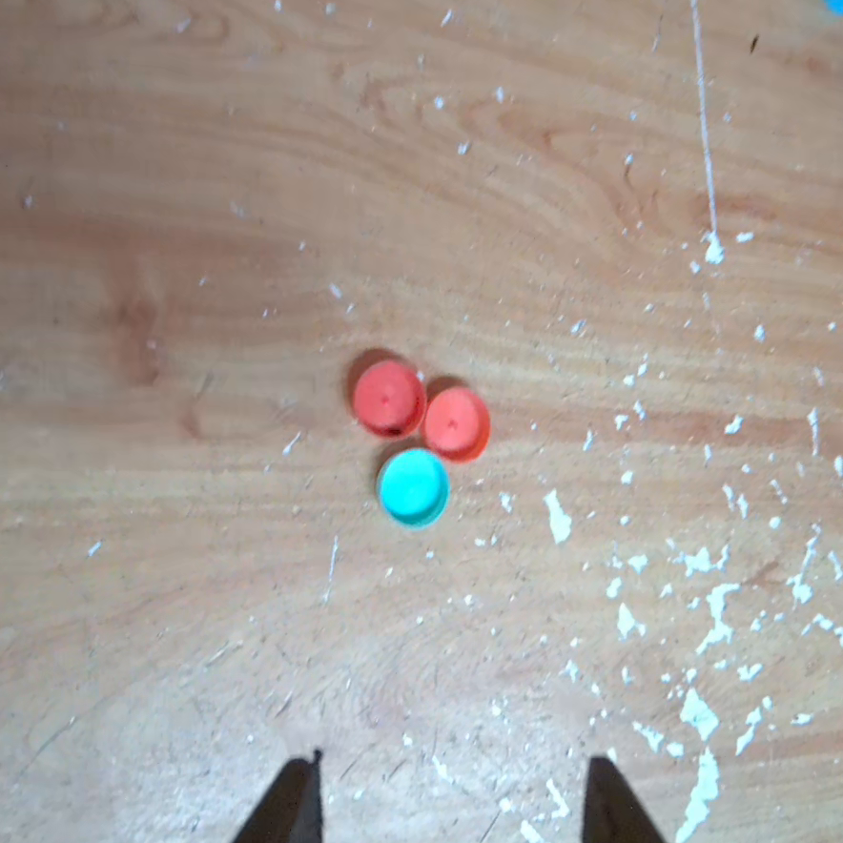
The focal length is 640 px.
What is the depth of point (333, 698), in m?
0.23
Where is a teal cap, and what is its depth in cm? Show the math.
Position in the image: (414, 489)
Edge pixels: (397, 454), (432, 524)
Apparent span = √((432 - 397)² + (524 - 454)²) = 78 px
Real span ≈ 2.7 cm
Depth = focal length · real span / apparent span = 640 · 2.7 / 78 = 22.2 cm
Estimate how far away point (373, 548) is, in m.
0.23
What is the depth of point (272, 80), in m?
0.22
